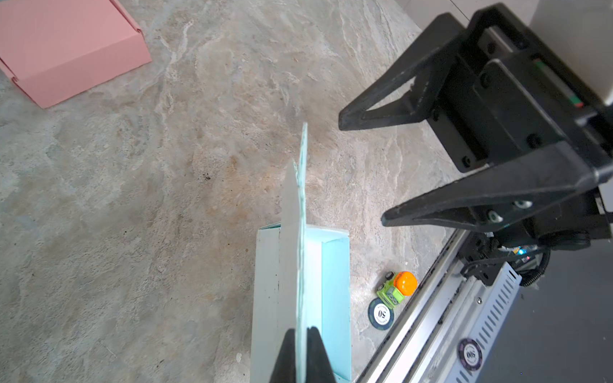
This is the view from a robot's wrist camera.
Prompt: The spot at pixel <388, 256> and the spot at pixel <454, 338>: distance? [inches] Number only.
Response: 5.8

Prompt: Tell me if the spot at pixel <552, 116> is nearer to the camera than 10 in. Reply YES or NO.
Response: YES

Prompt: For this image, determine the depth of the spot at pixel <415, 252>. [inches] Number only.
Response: 15.6

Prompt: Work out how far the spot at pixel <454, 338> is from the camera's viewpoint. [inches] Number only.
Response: 14.3

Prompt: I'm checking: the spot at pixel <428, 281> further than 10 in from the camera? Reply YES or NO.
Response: YES

